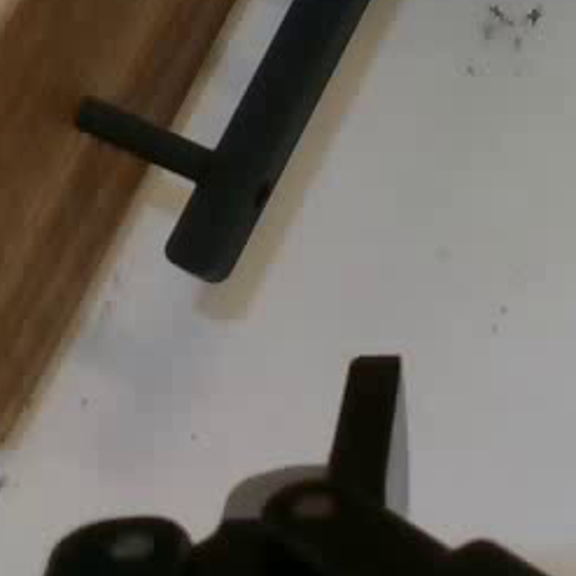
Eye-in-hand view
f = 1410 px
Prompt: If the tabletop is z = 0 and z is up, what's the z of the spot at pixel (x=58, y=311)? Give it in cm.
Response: About 1.6 cm

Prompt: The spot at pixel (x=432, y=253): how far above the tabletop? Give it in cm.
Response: About 0.0 cm

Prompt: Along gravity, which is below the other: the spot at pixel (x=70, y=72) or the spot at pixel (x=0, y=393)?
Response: The spot at pixel (x=0, y=393)

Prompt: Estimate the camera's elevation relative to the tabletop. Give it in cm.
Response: About 40.2 cm

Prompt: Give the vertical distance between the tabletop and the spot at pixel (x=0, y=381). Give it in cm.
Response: About 2.8 cm

